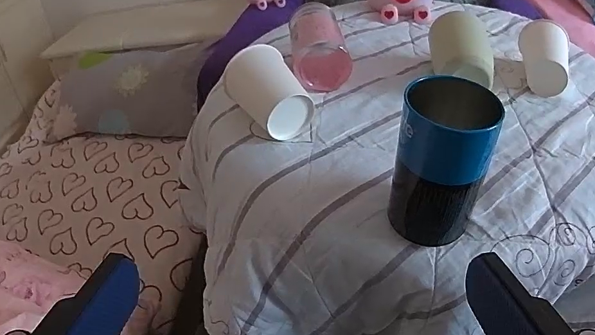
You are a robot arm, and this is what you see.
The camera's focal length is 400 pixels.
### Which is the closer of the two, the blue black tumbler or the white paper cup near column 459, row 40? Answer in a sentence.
Measured from the camera, the closer of the blue black tumbler and the white paper cup near column 459, row 40 is the blue black tumbler.

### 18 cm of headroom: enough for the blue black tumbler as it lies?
Yes.

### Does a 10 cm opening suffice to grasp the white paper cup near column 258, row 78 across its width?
Yes.

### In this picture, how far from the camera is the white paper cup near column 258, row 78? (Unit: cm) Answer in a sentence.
The z-distance from the camera to the white paper cup near column 258, row 78 is 37.9 cm.

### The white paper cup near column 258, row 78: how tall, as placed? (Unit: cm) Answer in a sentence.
In this pose, the height of the white paper cup near column 258, row 78 is 6.5 cm.

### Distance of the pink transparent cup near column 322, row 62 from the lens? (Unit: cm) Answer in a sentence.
The pink transparent cup near column 322, row 62 sits 43.5 cm from the camera.

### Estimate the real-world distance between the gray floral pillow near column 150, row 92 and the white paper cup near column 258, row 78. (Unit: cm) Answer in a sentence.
In the real scene, the gray floral pillow near column 150, row 92 and the white paper cup near column 258, row 78 are separated by 86.8 cm, point to point.

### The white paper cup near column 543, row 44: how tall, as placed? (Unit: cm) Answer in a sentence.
As it sits, the white paper cup near column 543, row 44 is 6.1 cm tall.

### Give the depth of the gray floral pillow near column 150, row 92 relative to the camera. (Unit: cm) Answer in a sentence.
From where the picture was taken, the gray floral pillow near column 150, row 92 is about 113.7 cm away.

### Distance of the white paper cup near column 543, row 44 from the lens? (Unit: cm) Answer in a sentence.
The distance between the lens and the white paper cup near column 543, row 44 is 39.4 cm.

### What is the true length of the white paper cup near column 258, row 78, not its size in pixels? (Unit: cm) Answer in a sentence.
At full length, the white paper cup near column 258, row 78 measures close to 10.2 cm.

